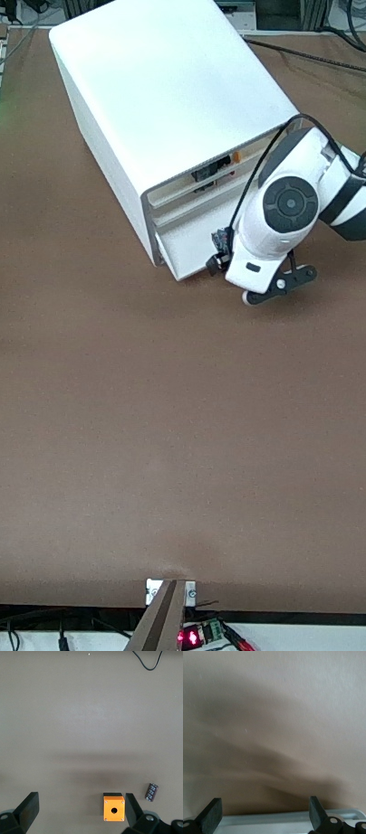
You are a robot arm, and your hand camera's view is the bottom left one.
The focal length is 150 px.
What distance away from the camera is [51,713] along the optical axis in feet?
1.81

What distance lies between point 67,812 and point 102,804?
14.2cm

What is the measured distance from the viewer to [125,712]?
1.792ft

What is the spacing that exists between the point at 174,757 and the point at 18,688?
0.65m

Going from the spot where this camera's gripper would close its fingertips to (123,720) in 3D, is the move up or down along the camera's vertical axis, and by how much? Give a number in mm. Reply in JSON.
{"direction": "up", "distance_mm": 144}

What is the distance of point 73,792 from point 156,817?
0.50m

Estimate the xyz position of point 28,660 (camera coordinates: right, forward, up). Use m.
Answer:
(-0.230, 0.540, 0.303)

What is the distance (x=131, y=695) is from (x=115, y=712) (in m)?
0.09

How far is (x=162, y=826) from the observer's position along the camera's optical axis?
102mm

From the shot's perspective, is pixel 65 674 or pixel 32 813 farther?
pixel 65 674

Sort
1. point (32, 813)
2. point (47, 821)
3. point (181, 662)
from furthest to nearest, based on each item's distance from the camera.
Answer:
point (47, 821)
point (181, 662)
point (32, 813)

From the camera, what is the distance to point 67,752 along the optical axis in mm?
563

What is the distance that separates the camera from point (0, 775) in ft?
1.89

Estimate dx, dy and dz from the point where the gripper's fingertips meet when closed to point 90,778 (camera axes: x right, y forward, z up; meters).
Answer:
(0.007, 0.405, -0.080)

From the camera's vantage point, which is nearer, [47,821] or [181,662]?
[181,662]

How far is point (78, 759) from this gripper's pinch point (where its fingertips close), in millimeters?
402

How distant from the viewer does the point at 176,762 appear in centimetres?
55.6

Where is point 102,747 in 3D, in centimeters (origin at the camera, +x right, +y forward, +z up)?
(4.3, 55.8, -1.9)

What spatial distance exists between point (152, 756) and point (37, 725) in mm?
455

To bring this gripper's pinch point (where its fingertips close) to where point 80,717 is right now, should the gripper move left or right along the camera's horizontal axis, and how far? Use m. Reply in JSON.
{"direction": "left", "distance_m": 0.032}

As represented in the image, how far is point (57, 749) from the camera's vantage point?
0.56m

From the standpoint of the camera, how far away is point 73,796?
57.6cm

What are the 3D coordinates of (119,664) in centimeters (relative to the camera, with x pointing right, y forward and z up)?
(10.1, 53.4, 28.3)

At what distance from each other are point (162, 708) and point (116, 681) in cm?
19.7

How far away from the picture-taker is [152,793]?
0.54 meters

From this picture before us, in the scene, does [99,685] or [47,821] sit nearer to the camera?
[99,685]

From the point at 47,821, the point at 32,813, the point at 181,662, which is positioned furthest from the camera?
the point at 47,821
